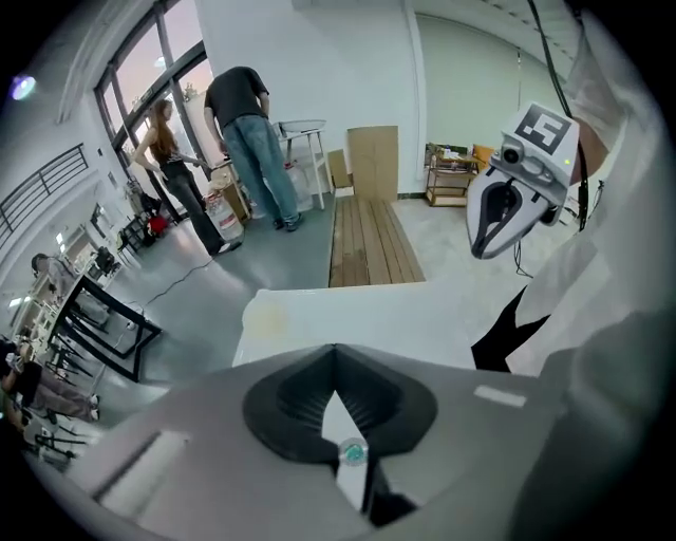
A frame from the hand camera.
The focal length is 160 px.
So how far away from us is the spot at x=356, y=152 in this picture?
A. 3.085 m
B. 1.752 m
B. 1.752 m
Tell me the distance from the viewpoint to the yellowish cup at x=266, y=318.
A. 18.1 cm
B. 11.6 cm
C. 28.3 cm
C. 28.3 cm
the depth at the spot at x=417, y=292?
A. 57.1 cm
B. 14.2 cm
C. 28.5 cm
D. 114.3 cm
C. 28.5 cm
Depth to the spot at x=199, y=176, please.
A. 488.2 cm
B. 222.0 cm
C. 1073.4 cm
B. 222.0 cm
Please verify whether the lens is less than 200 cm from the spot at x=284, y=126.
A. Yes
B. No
A. Yes
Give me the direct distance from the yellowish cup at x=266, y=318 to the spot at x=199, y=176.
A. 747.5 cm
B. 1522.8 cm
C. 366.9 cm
C. 366.9 cm
